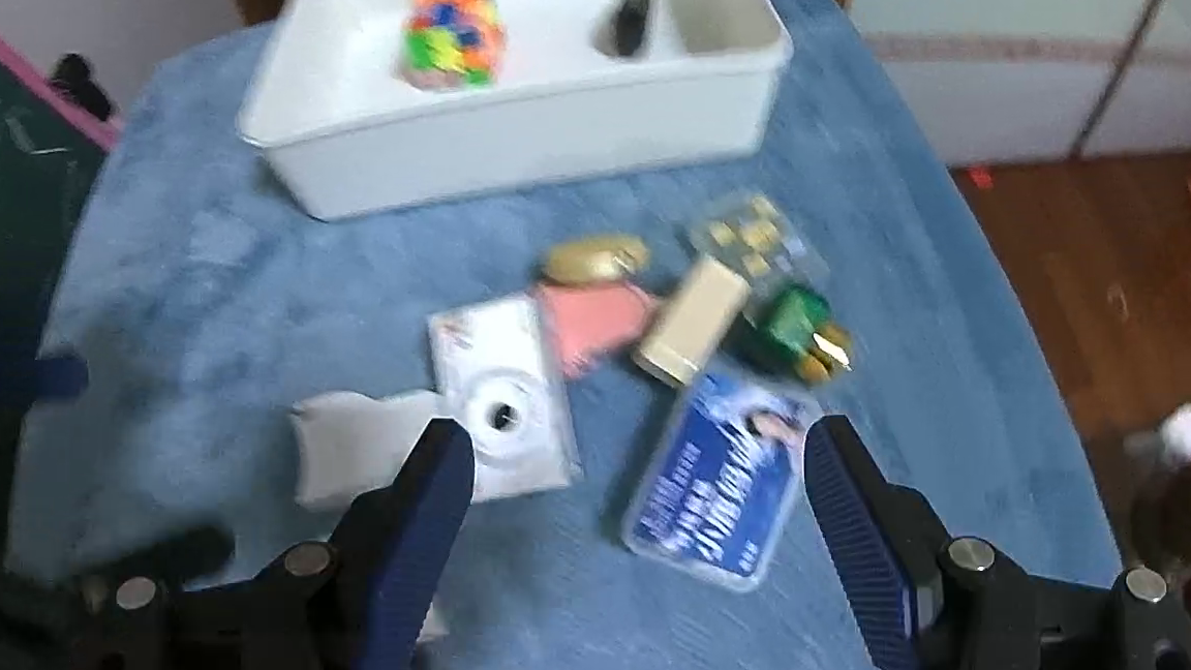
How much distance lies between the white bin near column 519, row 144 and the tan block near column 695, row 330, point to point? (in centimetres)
Approximately 14.1 cm

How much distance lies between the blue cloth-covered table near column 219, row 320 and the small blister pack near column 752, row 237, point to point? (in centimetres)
Approximately 31.0 cm

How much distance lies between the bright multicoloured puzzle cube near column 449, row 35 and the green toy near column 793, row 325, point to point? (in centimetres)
Approximately 28.1 cm

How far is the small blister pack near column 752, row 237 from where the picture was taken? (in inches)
Approximately 12.3 in

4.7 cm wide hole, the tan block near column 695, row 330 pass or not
Yep

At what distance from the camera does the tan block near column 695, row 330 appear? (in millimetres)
Approximately 277 mm

